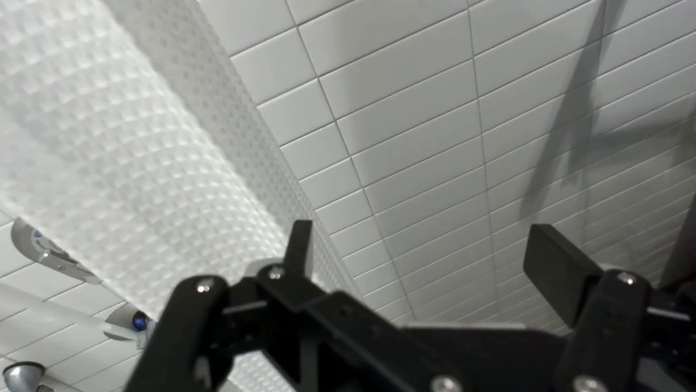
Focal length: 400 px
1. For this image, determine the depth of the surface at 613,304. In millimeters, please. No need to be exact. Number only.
97
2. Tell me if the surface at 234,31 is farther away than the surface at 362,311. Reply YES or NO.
YES.
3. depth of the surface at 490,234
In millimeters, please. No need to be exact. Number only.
919
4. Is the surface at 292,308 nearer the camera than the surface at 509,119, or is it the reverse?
surface at 292,308
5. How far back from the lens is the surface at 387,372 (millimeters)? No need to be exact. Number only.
72
